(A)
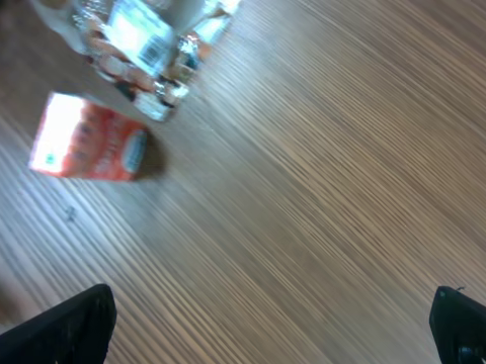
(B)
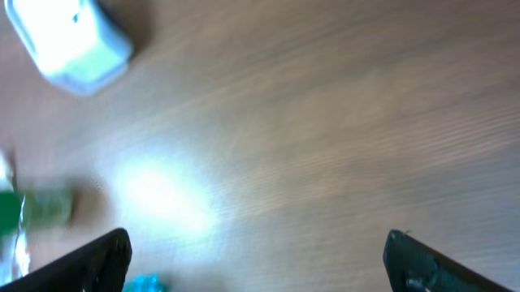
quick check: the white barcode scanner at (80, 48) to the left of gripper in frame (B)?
yes
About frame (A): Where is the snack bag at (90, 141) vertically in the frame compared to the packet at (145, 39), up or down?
down
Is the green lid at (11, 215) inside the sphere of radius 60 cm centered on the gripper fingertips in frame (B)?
yes
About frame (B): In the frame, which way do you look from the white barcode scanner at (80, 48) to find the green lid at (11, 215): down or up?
down
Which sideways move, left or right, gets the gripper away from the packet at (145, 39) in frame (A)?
right
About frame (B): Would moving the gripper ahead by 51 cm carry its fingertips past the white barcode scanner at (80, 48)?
yes
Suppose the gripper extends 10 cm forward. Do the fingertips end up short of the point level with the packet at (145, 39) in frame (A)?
yes
